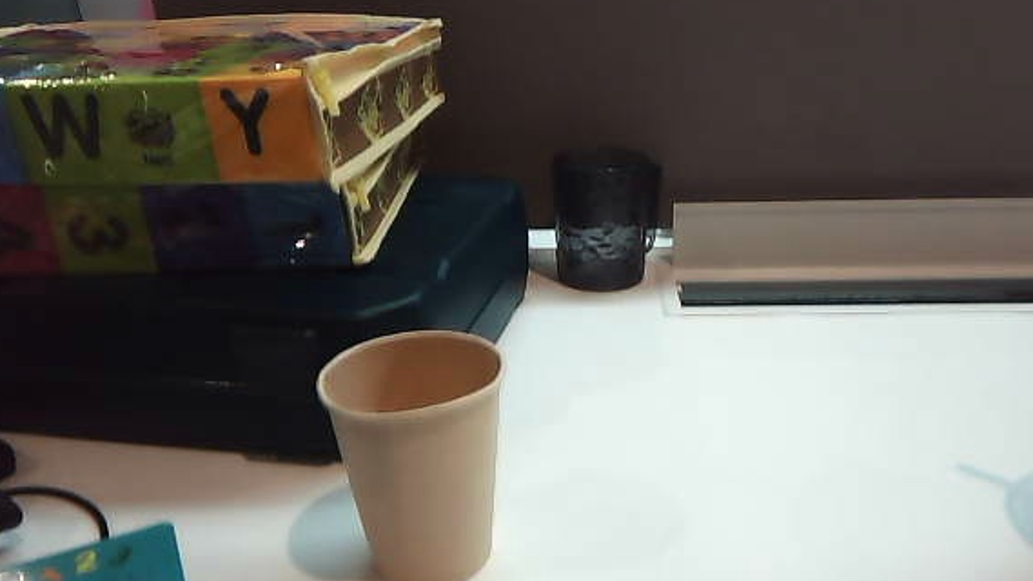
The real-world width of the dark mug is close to 3.3 inches.
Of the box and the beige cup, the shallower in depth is the beige cup.
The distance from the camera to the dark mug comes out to 25.3 inches.
